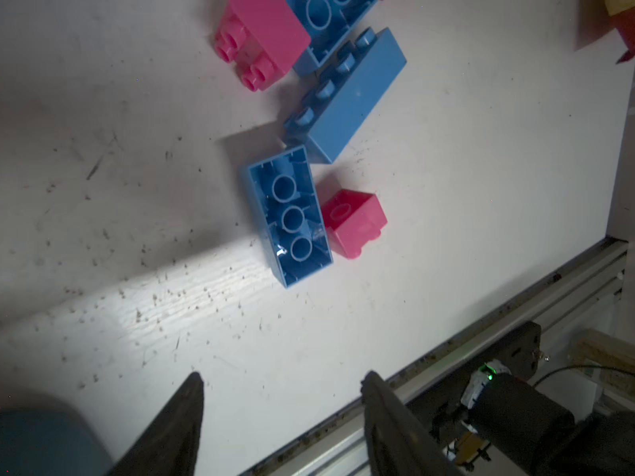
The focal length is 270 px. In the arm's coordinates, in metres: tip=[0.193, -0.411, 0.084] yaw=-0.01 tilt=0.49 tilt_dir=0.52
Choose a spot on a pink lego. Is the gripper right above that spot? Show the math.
Pink lego: pixel (355, 220)
Spot straight below the gripper: (231, 297)
Offset right in the image ≈ 0.061 m
Offset up in the image ≈ 0.045 m
Image right, in the arm's axes = (cos(yaw), sin(yaw)) = (cos(-0.01), sin(-0.01)) = (1.000, -0.010)
Image up, in the arm's axes = (-sin(yaw), cos(yaw)) = (0.010, 1.000)
Move = offset right × image right + offset up × image up = 0.061 × (1.000, -0.010) + 0.045 × (0.010, 1.000) = (0.061, 0.044) m
Goal = tip + move = (0.193, -0.411) + (0.061, 0.044) = (0.254, -0.367) m
Length of the move = √(0.061² + 0.044²) = 0.075 m
Lined up (within 0.02 m)? 0.075 ≥ 0.02, so no
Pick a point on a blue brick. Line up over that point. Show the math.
Blue brick: pixel (337, 106)
Spot straight below the gripper: (231, 297)
Offset right in the image ≈ 0.046 m
Offset up in the image ≈ 0.096 m
Image right, in the arm's axes = (cos(yaw), sin(yaw)) = (cos(-0.01), sin(-0.01)) = (1.000, -0.010)
Image up, in the arm's axes = (-sin(yaw), cos(yaw)) = (0.010, 1.000)
Move = offset right × image right + offset up × image up = 0.046 × (1.000, -0.010) + 0.096 × (0.010, 1.000) = (0.047, 0.096) m
Goal = tip + move = (0.193, -0.411) + (0.047, 0.096) = (0.240, -0.315) m
Length of the move = √(0.047² + 0.096²) = 0.107 m
Lined up before moving (within 0.02 m)? 0.107 ≥ 0.02, so no
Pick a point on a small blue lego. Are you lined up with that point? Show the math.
Small blue lego: pixel (329, 18)
Spot straight below the gripper: (231, 297)
Offset right in the image ≈ 0.046 m
Offset up in the image ≈ 0.133 m
Image right, in the arm's axes = (cos(yaw), sin(yaw)) = (cos(-0.01), sin(-0.01)) = (1.000, -0.010)
Image up, in the arm's axes = (-sin(yaw), cos(yaw)) = (0.010, 1.000)
Move = offset right × image right + offset up × image up = 0.046 × (1.000, -0.010) + 0.133 × (0.010, 1.000) = (0.047, 0.133) m
Goal = tip + move = (0.193, -0.411) + (0.047, 0.133) = (0.240, -0.278) m
Length of the move = √(0.047² + 0.133²) = 0.141 m
Lined up (within 0.02 m)? 0.141 ≥ 0.02, so no
